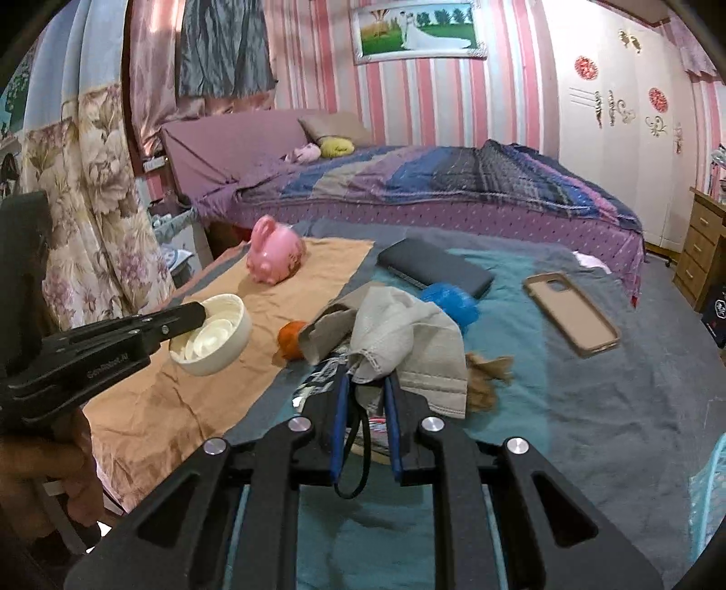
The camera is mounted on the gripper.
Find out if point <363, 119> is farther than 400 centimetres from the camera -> no
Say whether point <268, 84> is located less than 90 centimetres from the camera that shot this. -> no
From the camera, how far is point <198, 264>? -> roughly 135.2 centimetres
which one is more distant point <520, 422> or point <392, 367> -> point <520, 422>
